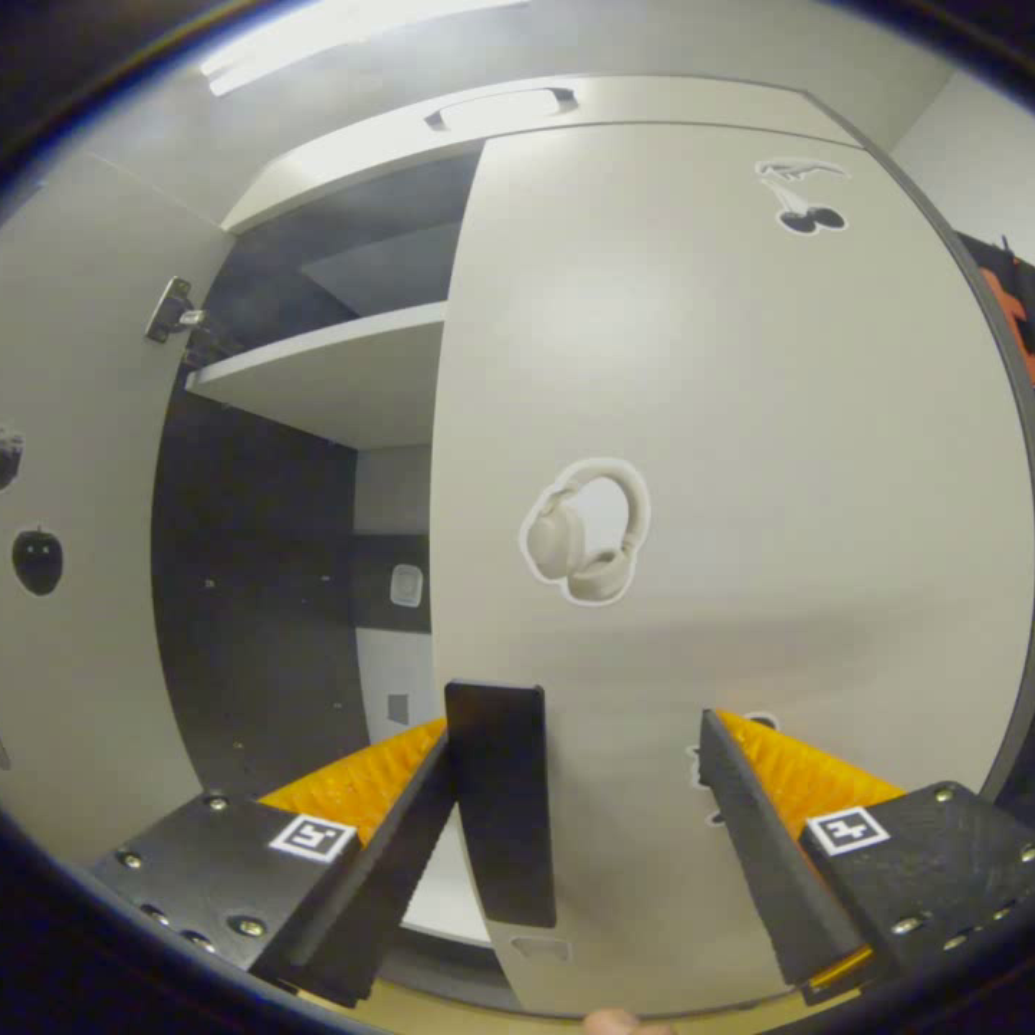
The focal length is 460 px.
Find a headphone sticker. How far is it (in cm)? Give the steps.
Pixel: (594, 572)
Edges: (529, 509), (640, 546)
Apparent size = √((640 − 529)² + (546 − 509)²) = 117 px
True size ≈ 3.8 cm
Depth = focal length × true size / apparent size = 460 × 3.8 / 117 = 14.9 cm
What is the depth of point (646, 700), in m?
0.14
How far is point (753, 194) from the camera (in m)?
0.15
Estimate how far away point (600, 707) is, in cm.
14.2
